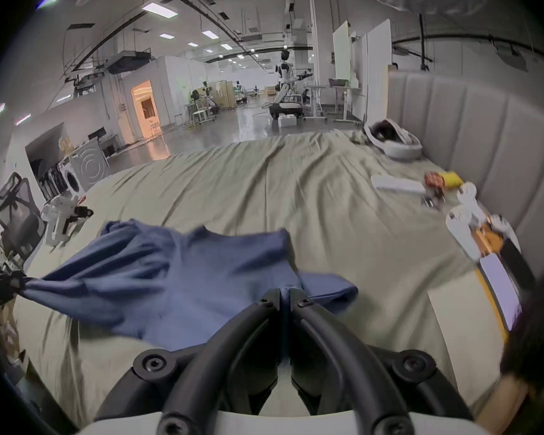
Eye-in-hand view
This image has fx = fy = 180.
the spot at 268,124 depth value: 345.7 cm
more distant of the spot at 438,167 / the spot at 273,265: The spot at 438,167
the spot at 362,300 range from camera: 20.3 cm
range to the spot at 315,216: 33.9 cm
the spot at 136,244 camera range: 30.2 cm
measured distance the spot at 273,265 to the spot at 337,220: 15.8 cm
